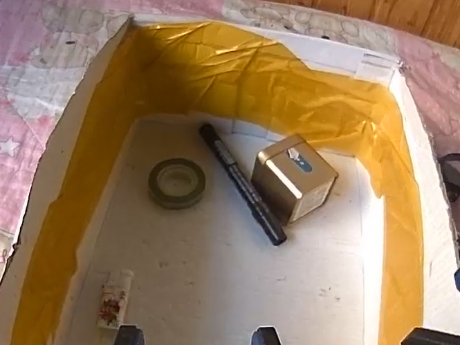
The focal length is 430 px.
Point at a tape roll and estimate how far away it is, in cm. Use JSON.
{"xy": [176, 183], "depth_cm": 35.4}
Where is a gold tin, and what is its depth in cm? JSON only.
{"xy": [295, 179], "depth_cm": 31.1}
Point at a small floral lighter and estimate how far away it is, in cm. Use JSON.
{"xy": [116, 299], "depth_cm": 29.1}
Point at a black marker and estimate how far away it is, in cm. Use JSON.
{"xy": [242, 183], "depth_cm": 34.7}
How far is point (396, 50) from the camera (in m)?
0.50
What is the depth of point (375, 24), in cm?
52.3
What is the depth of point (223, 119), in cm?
37.9
